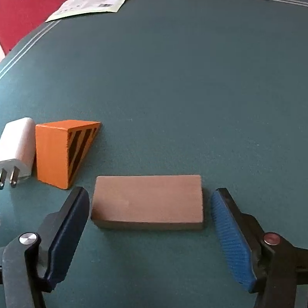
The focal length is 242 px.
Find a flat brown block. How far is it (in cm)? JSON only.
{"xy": [148, 207], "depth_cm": 11.8}
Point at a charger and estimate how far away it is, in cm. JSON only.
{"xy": [14, 151], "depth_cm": 14.9}
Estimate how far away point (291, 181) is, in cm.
12.2
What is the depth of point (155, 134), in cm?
16.4
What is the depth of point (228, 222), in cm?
8.9
